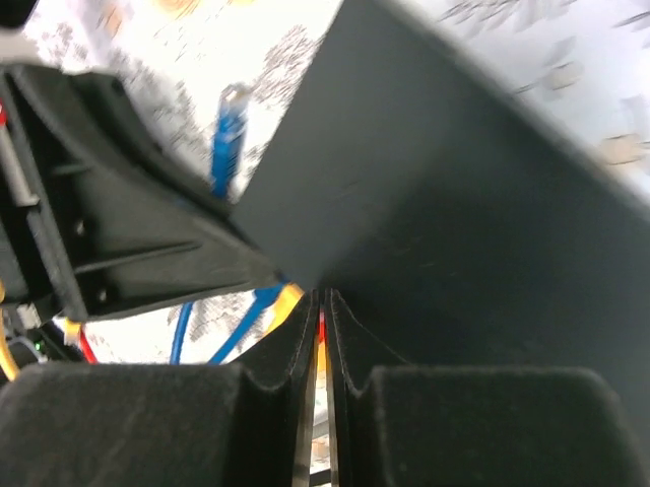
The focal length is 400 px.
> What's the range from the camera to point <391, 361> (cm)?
roughly 8.1 centimetres
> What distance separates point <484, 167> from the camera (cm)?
roughly 10.6 centimetres
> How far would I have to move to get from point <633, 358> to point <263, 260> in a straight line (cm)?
roughly 12.7 centimetres
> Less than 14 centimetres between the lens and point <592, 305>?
yes
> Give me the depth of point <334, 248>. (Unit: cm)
roughly 14.2 centimetres
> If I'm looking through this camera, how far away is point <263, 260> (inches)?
roughly 6.6 inches
